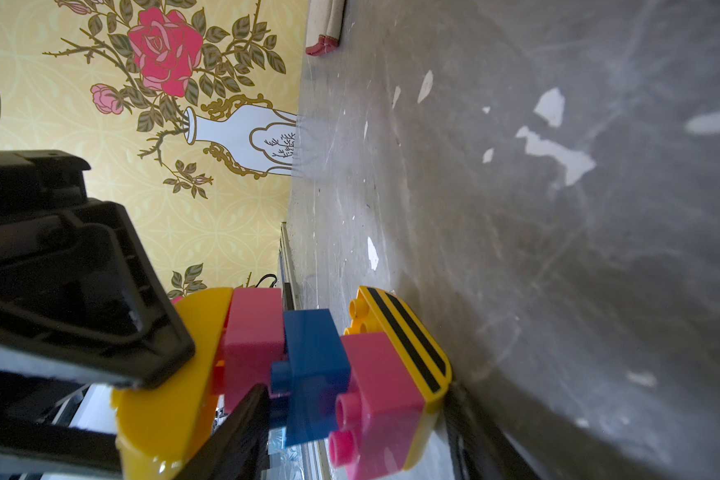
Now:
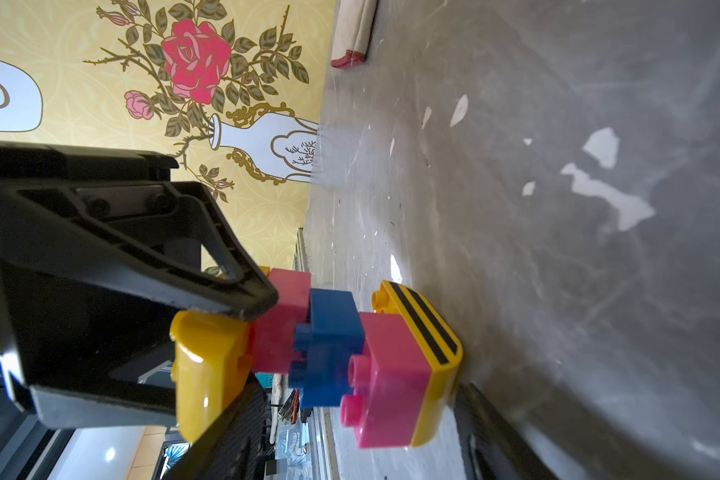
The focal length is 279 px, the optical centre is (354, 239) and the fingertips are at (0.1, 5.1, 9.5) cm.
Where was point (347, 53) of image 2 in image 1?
[320, 38]
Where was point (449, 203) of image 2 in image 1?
[419, 179]
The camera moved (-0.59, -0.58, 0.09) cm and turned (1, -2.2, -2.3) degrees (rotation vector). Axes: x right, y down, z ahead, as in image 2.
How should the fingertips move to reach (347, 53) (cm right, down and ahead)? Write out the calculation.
Same point in image 1: (320, 38)
Lens distortion: small
Corrected for the turn = (320, 38) rotated by (-1, 2.2, 2.3) degrees = (339, 45)
Shift in x = 339 − 347 = -8 px, too small to triangulate
Estimated depth ≈ 23.2 cm
Right of the camera ≈ -0.6 cm
Down from the camera ≈ -14.5 cm
From the fingertips = (right, down, depth) − fingertips = (-0.6, -14.5, 23.2) − (0.1, 5.1, 9.5) = (-0.7, -19.6, 13.7) cm
Between the fingers? no
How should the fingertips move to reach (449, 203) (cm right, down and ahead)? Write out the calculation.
Same point in image 1: (419, 179)
Lens distortion: small
Corrected for the turn = (419, 179) rotated by (-1, 2.2, 2.3) degrees = (432, 186)
Shift in x = 432 − 449 = -17 px
Pixels from centre = 432 − 354 = 78 px
Depth = (focal length × move right − pixels from centre × move ahead) ÷ shift = (279 × (-0.59) − 78 × 0.09) ÷ (-17) = (-164.61 − 7.02) ÷ (-17) = -171.63 ÷ (-17) = 10.1 cm
Right of the camera = (x − centre x) × depth ÷ focal length = (449 − 354) × 10.1 ÷ 279 = 3.4 cm
Down from the camera = (y − centre y) × depth ÷ focal length = (203 − 239) × 10.1 ÷ 279 = -1.3 cm
From the fingertips = (right, down, depth) − fingertips = (3.4, -1.3, 10.1) − (0.1, 5.1, 9.5) = (3.3, -6.4, 0.6) cm
Between the fingers? no
